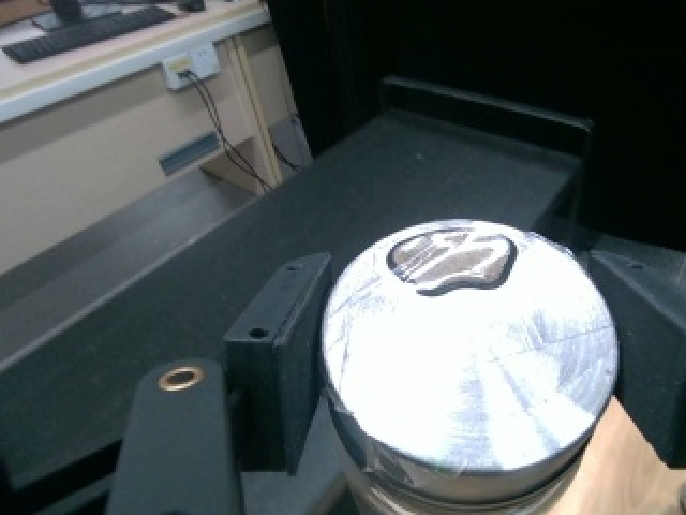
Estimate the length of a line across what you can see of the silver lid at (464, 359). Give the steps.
True size ~ 5.2 cm
Edge pixels: (324, 359), (618, 359)
Apparent size = 618 - 324 = 294 px
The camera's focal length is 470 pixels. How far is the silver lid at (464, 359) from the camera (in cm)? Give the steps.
Depth = focal length * true size / apparent size = 470 * 5.2 / 294 = 8.3 cm
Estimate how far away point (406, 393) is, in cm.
7.6
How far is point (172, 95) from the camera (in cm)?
148.6
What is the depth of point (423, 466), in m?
0.069
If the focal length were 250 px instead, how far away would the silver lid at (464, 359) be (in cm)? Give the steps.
Depth = focal length * true size / apparent size = 250 * 5.2 / 294 = 4.4 cm
